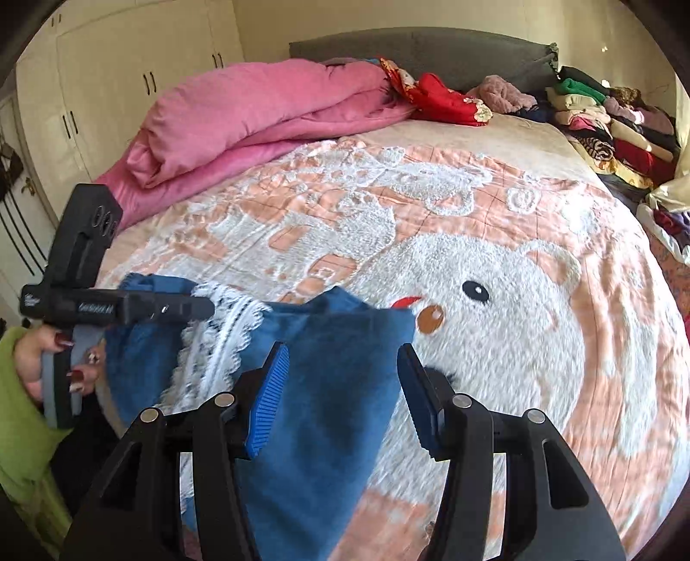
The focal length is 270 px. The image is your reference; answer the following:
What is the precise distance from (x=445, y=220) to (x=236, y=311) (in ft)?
0.912

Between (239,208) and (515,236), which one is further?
(239,208)

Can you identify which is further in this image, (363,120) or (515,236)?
(363,120)

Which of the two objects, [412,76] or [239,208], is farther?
[412,76]

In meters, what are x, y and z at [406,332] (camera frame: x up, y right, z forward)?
(-0.035, 0.046, 0.186)

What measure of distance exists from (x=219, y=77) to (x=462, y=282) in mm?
623

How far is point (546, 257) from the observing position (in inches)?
10.29

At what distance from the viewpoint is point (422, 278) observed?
0.866 ft

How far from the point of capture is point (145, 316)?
0.143 m

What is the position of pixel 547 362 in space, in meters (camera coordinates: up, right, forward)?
(-0.068, 0.176, 0.170)

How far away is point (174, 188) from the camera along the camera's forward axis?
52.3 centimetres

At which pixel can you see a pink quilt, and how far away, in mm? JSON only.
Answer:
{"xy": [259, 112], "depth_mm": 480}

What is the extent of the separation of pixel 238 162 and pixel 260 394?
2.198ft

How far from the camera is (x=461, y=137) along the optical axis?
0.660 m

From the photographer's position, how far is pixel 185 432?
62mm

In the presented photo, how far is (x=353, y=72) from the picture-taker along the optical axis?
70.2 centimetres

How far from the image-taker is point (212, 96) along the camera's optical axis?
405mm

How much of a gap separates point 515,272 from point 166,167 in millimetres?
621

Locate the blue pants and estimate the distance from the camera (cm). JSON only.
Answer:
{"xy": [328, 388], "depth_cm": 18.1}
